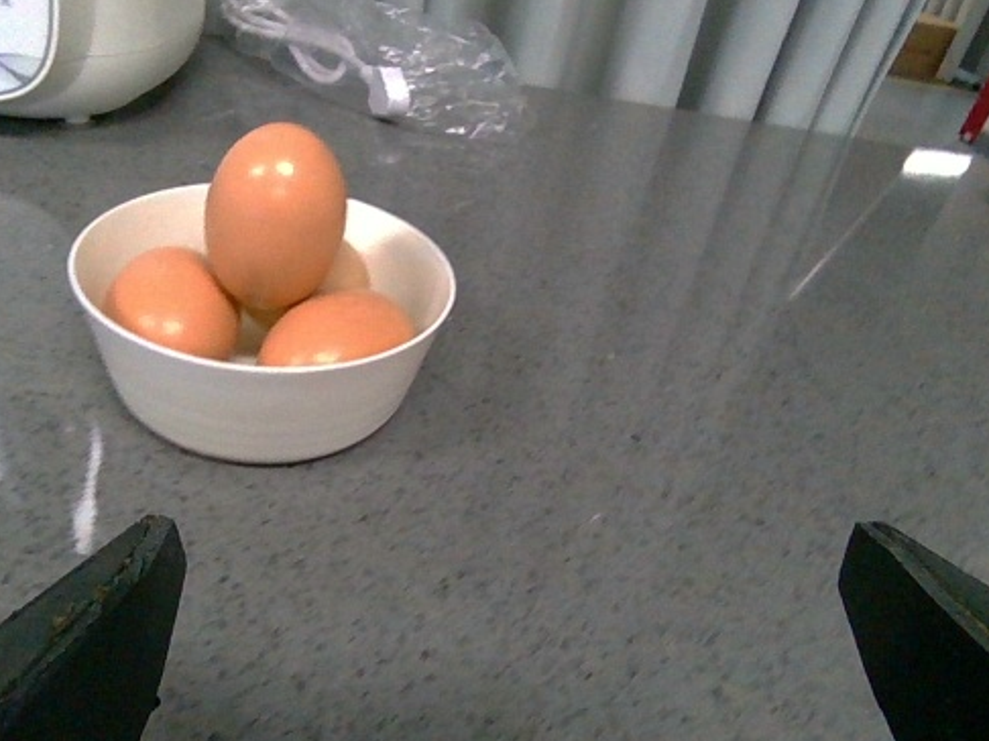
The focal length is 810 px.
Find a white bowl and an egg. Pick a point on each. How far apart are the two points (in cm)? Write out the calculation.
White bowl: at (243, 412), depth ≈ 22.3 cm
Egg: at (167, 298), depth ≈ 24.4 cm
Gap across the image ≈ 4.3 cm
Depth gap = 24.4 - 22.3 = 2.1 cm
Distance = √(gap across the image² + depth gap²) = √(4.3² + 2.1²) = 4.8 cm
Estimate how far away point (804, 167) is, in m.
0.603
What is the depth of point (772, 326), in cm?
38.1
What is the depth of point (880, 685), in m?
0.093
